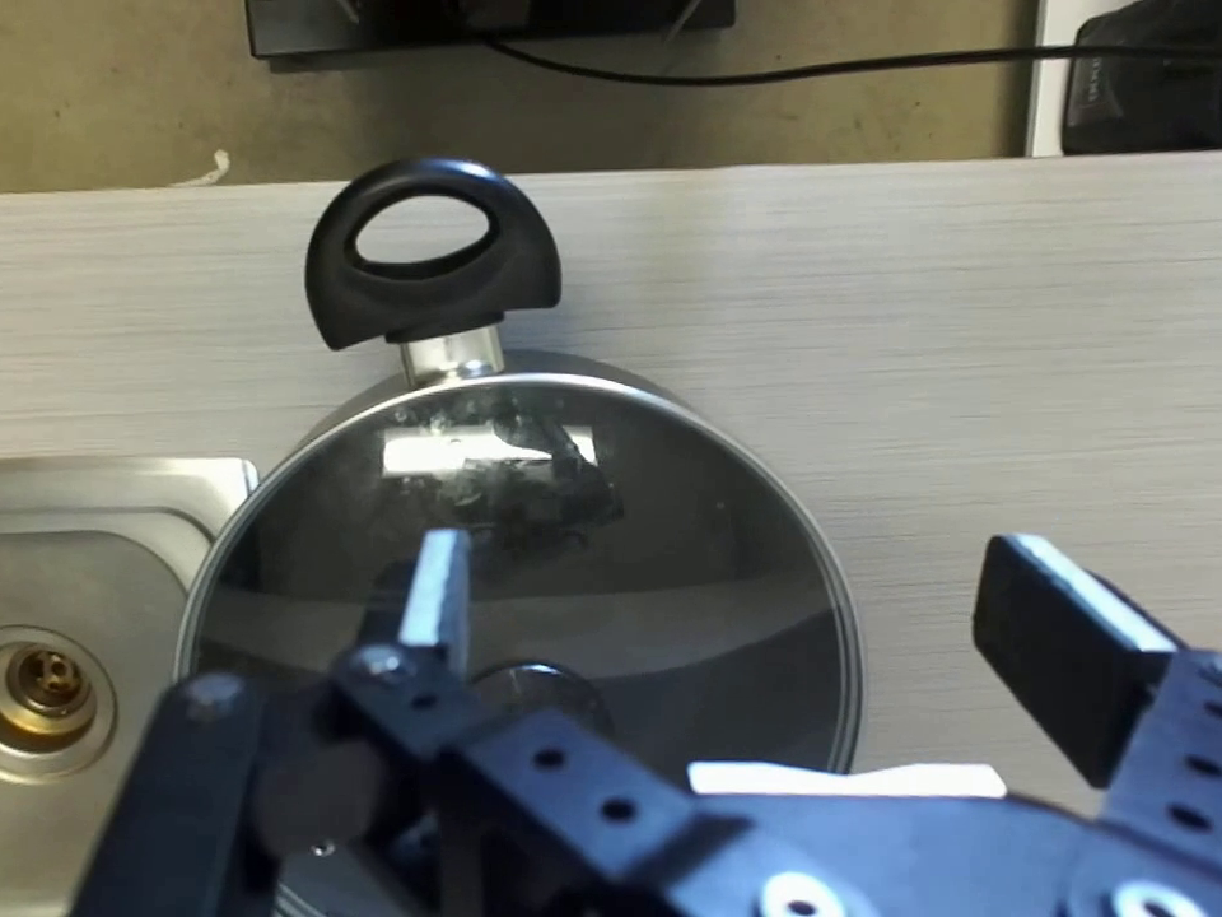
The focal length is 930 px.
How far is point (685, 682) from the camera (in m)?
0.338
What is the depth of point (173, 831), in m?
0.087
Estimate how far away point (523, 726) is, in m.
0.096
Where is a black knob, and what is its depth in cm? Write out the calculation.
Location: (437, 297)
Opposite edges: (306, 271), (545, 223)
Size in pixels = sqrt((545 - 306)**2 + (271 - 223)**2) = 244 px
Actual size ~ 7.7 cm
Depth = focal length * actual size / size in pixels = 930 * 7.7 / 244 = 29.3 cm
